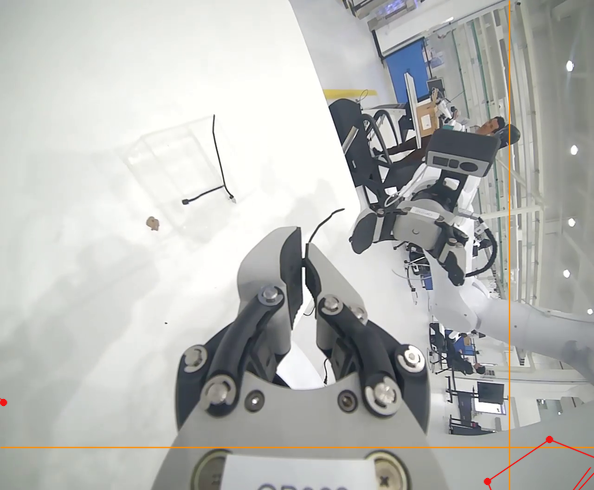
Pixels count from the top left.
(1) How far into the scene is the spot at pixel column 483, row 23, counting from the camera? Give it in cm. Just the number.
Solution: 364.6
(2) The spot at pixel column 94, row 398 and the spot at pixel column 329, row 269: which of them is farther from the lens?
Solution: spot at pixel column 94, row 398
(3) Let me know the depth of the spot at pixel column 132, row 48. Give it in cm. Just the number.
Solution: 21.1
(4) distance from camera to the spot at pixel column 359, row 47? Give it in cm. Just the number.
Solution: 353.9
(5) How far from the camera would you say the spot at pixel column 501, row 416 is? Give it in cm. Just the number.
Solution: 389.2
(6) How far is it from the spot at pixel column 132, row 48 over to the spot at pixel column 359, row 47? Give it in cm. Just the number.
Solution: 469.2
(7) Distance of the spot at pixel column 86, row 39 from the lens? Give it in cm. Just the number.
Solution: 17.6
